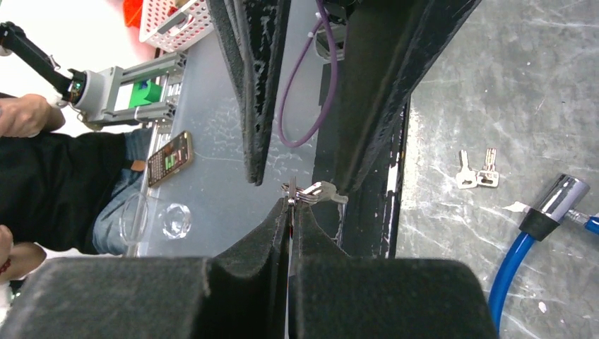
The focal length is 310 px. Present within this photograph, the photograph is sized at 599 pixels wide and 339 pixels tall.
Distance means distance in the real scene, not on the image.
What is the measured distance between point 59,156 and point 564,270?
106.7 cm

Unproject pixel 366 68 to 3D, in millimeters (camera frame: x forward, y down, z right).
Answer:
(104, -34, 21)

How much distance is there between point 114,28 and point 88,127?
60.13 inches

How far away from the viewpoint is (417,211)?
1.126ft

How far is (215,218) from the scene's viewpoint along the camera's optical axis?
52.7 centimetres

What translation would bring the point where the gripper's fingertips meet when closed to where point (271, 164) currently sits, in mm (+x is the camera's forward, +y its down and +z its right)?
(330, -25, -46)

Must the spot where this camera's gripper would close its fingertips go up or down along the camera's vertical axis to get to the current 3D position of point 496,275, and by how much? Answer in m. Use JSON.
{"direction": "down", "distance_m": 0.080}

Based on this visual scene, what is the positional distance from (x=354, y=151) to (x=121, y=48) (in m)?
2.42

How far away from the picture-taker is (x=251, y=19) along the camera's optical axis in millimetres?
76

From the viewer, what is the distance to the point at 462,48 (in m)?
0.35

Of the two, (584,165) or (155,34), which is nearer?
(584,165)

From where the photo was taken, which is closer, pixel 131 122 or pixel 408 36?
pixel 408 36

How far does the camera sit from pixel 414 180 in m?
0.35

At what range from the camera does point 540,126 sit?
0.965 ft

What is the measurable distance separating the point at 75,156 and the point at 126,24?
5.480ft

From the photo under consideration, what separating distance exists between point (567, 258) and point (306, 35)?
0.43 metres

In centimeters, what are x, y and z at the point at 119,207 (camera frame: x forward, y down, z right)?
(79.4, 10.4, -48.3)

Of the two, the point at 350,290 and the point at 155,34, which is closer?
the point at 350,290

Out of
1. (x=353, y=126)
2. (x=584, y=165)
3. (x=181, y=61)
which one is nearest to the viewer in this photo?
(x=353, y=126)

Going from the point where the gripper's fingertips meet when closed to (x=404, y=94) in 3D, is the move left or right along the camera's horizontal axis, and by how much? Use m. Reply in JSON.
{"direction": "right", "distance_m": 0.036}

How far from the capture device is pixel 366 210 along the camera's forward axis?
37.8cm

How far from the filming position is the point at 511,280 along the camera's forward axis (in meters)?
0.27

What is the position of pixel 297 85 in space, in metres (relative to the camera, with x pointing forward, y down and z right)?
(0.480, -0.129, -0.011)

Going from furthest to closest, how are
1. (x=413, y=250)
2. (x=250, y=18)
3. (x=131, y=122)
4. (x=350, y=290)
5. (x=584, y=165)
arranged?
(x=131, y=122)
(x=413, y=250)
(x=584, y=165)
(x=250, y=18)
(x=350, y=290)

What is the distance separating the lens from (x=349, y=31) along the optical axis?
122 mm

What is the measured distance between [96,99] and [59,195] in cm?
26.7

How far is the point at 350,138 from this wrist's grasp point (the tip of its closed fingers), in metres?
0.05
